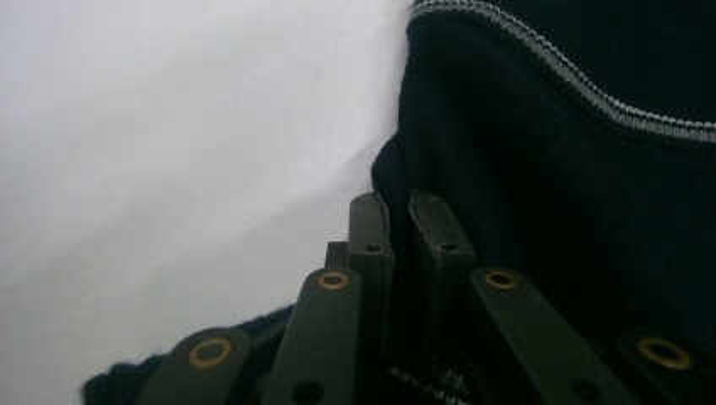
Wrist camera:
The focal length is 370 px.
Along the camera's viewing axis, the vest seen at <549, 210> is 10.0 centimetres out.
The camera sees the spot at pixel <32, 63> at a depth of 12.3 centimetres.
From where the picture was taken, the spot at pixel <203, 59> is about 12.9 centimetres away.
